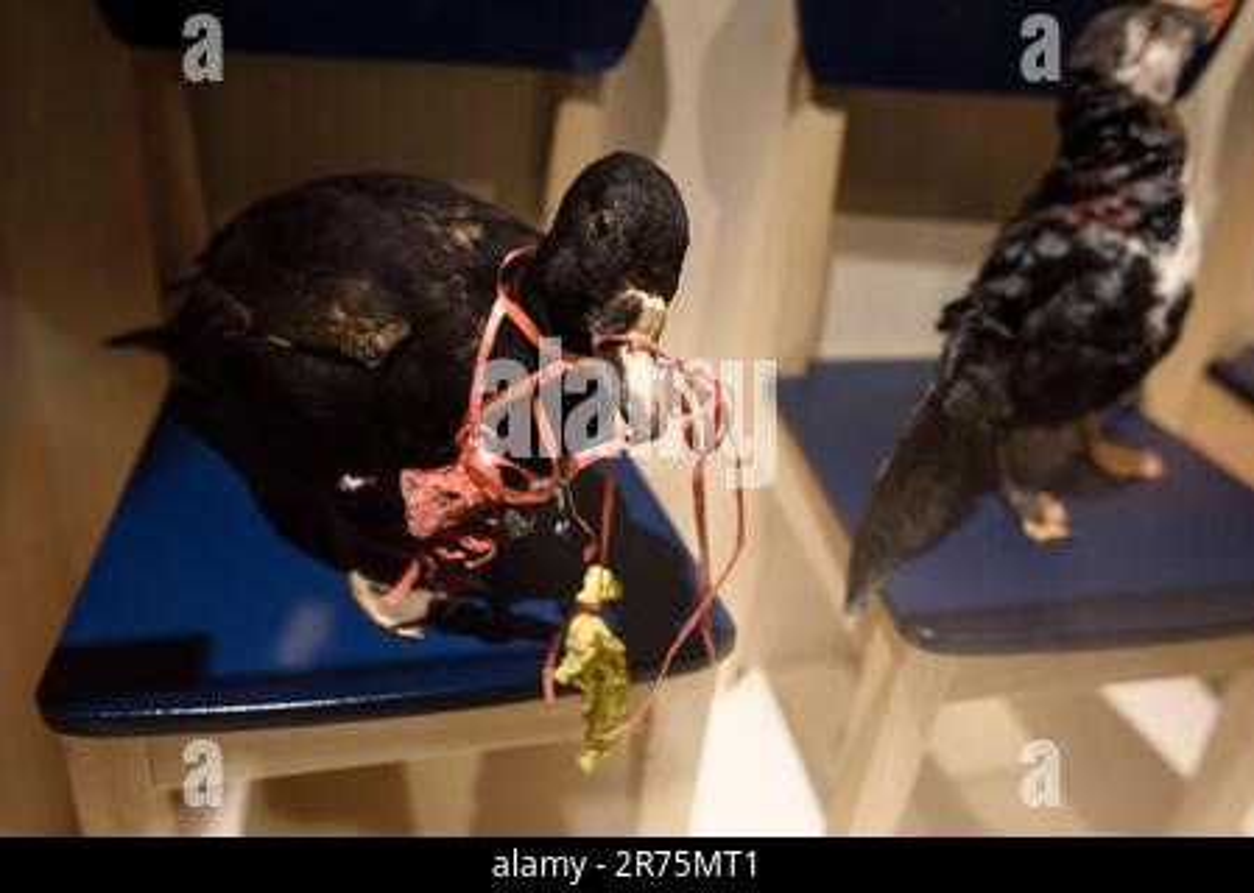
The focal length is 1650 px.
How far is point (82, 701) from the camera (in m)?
0.766
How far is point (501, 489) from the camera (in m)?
0.716
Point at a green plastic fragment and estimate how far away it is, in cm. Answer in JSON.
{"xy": [596, 665], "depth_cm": 77.2}
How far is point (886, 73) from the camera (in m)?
0.949
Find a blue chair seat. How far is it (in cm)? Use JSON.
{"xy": [303, 626], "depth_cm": 80.2}
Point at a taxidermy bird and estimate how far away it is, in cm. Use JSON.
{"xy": [397, 339], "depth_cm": 74.5}
